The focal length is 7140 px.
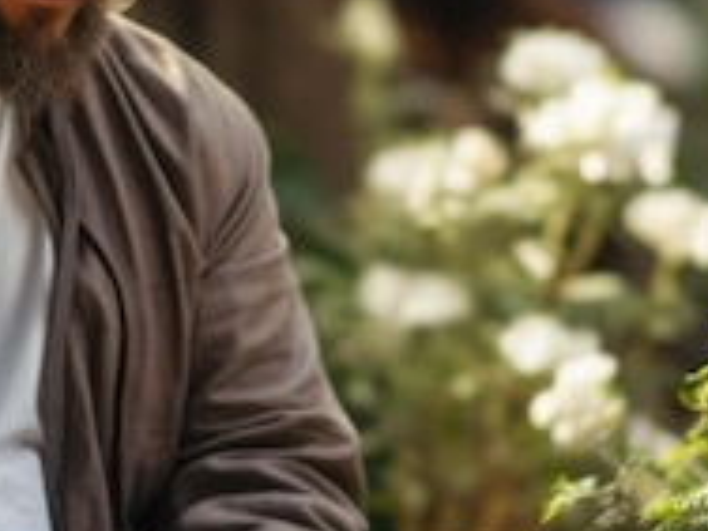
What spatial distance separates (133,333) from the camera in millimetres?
7113

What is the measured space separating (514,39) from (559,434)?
1592 mm

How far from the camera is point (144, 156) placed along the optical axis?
723 cm

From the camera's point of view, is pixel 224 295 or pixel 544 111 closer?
pixel 224 295

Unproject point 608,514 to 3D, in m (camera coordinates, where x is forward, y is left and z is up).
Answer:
(7.26, -0.26, -0.25)

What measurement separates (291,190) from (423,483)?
1036 mm

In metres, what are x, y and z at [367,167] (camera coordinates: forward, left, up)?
(11.38, -0.02, 0.16)

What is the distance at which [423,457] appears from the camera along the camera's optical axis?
10265 mm

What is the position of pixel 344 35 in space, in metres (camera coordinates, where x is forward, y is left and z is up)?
(11.26, 0.01, 0.36)

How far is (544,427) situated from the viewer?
9240mm

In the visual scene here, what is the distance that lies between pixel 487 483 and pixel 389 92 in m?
1.80

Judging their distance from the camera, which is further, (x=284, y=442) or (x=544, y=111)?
(x=544, y=111)

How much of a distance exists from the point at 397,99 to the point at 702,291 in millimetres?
934

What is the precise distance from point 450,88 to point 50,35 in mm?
6548

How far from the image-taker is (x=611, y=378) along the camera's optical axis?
901cm

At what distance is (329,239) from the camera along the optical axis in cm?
1063

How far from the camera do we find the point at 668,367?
10.8 metres

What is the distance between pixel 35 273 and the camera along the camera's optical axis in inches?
281

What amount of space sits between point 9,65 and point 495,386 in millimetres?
3286

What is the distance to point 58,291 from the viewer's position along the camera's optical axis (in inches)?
279
